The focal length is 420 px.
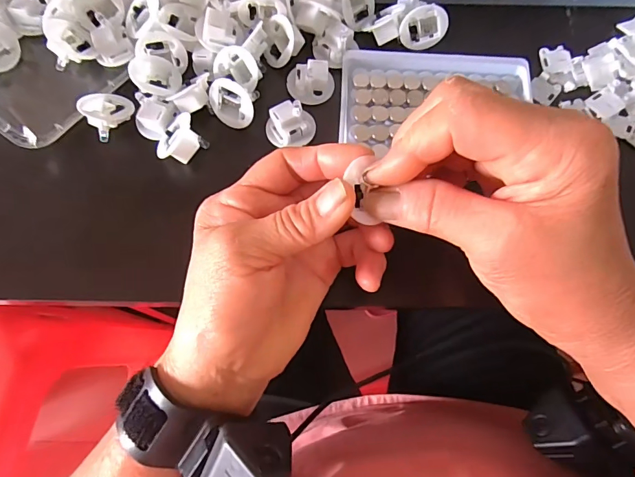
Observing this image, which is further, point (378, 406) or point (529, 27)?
point (378, 406)

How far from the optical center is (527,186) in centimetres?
15.5

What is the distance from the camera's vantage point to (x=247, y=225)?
193mm

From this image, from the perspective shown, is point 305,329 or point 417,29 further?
point 417,29

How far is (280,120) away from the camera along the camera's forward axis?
0.27 metres

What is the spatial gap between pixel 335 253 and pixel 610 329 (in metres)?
0.13

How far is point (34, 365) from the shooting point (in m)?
0.54

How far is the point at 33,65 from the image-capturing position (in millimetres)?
311

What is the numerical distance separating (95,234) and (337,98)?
0.18 meters

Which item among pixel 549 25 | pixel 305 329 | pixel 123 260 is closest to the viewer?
pixel 305 329

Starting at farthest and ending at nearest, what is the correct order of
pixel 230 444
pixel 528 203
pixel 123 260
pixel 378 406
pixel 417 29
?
1. pixel 378 406
2. pixel 417 29
3. pixel 123 260
4. pixel 230 444
5. pixel 528 203

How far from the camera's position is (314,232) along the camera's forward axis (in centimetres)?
19.2

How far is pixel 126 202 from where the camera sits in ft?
0.91

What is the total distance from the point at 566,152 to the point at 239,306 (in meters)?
0.14

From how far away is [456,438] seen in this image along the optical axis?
0.28 m

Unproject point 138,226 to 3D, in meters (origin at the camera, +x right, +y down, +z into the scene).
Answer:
(-0.118, -0.008, 0.276)

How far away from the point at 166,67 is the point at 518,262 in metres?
0.26

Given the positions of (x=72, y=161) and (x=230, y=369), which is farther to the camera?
(x=72, y=161)

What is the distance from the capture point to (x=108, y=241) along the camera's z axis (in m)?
0.27

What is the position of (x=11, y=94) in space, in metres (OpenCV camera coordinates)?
(-0.201, -0.095, 0.274)

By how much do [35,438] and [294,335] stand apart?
51.4 centimetres

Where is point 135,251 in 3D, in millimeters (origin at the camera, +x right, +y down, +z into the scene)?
(-118, 8, 269)

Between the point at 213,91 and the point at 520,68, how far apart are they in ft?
0.70
